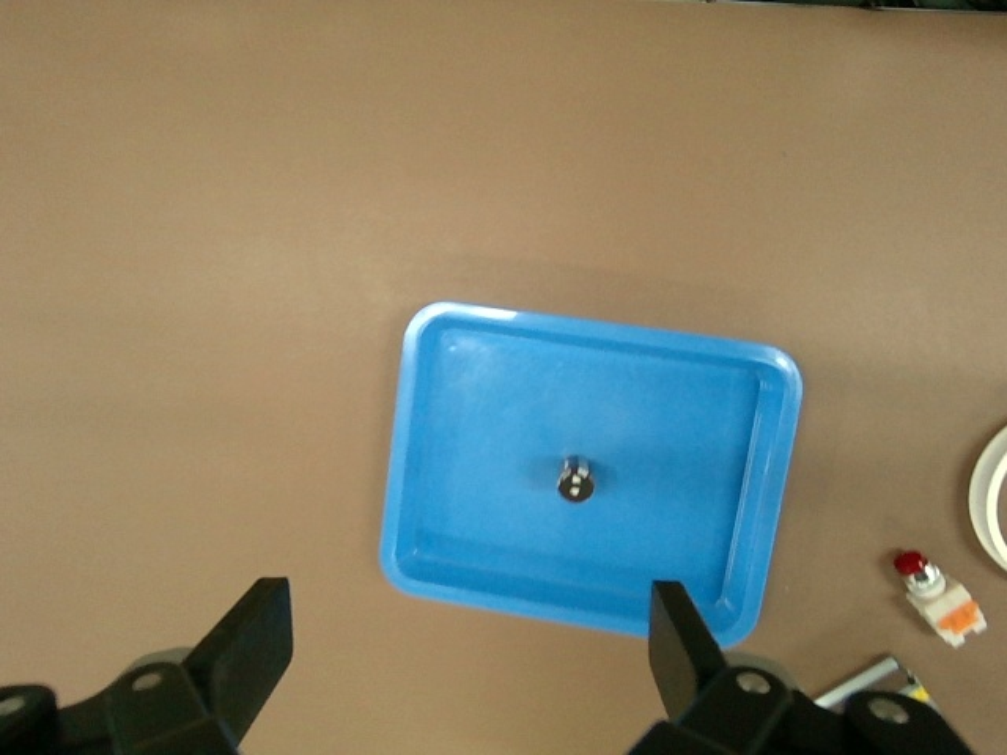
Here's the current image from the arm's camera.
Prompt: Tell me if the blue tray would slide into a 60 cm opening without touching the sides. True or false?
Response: true

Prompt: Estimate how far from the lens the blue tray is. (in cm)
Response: 53.7

